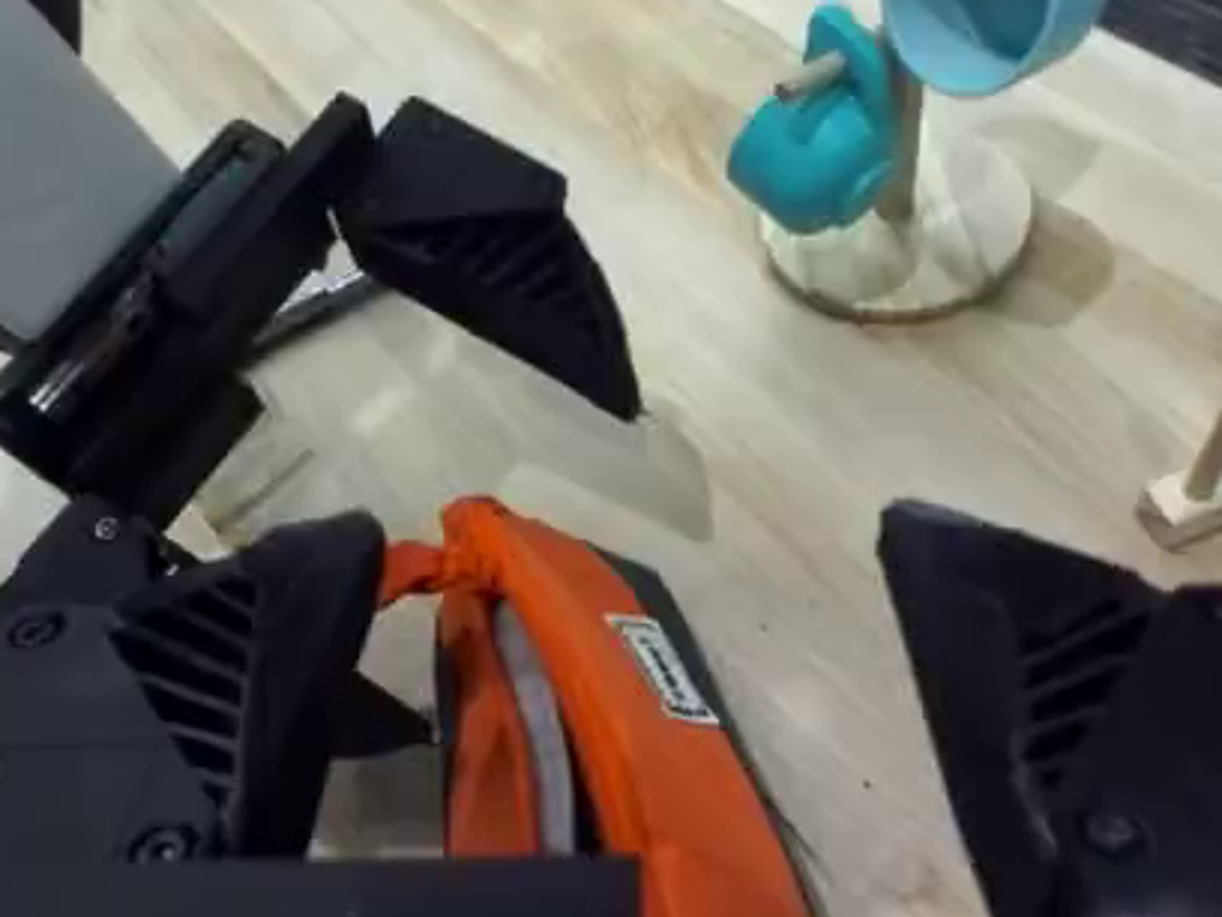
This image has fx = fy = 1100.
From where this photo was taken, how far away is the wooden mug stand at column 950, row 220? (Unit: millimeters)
404 millimeters
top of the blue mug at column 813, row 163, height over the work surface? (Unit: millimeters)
98 millimeters
